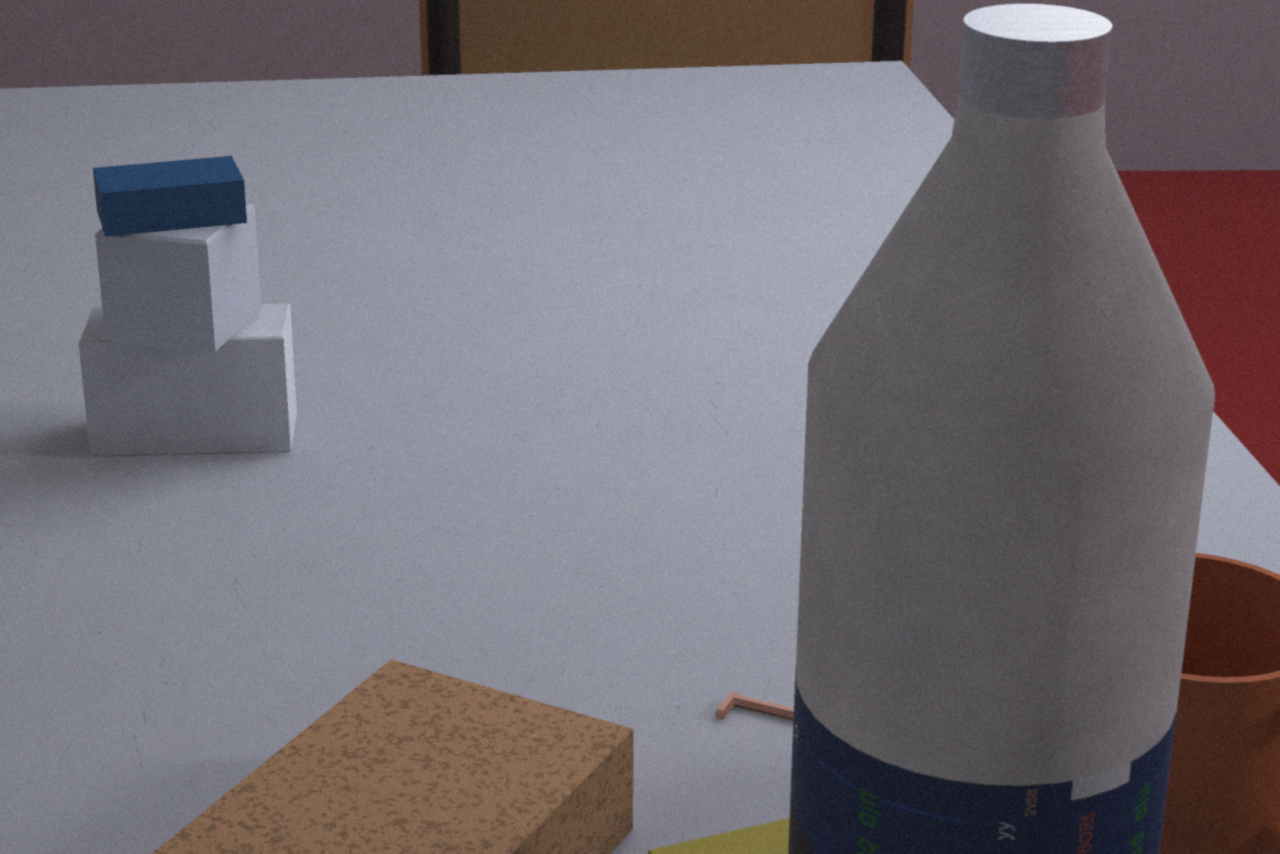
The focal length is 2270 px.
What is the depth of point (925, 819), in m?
0.498
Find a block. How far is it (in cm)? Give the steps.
Location: (169, 195)
Opposite edges: (96, 202), (244, 188)
Size in the image = √((244 − 96)² + (202 − 188)²) = 149 px
True size ≈ 6.1 cm
Distance from the camera = focal length × true size / size in the image = 2270 × 6.1 / 149 = 92.9 cm
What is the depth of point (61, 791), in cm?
76.0
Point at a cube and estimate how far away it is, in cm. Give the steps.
Location: (179, 285)
Opposite edges: (101, 291), (258, 275)
Size in the image = √((258 − 101)² + (291 − 275)²) = 158 px
True size ≈ 6.8 cm
Distance from the camera = focal length × true size / size in the image = 2270 × 6.8 / 158 = 97.7 cm
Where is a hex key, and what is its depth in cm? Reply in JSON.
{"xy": [753, 706], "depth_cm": 80.8}
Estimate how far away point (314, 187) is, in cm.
133.3
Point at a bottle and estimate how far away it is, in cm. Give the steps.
Location: (1000, 490)
Opposite edges: (806, 424), (1208, 441)
Size in the image = √((1208 − 806)² + (441 − 424)²) = 402 px
True size ≈ 8.5 cm
Distance from the camera = focal length × true size / size in the image = 2270 × 8.5 / 402 = 48.0 cm
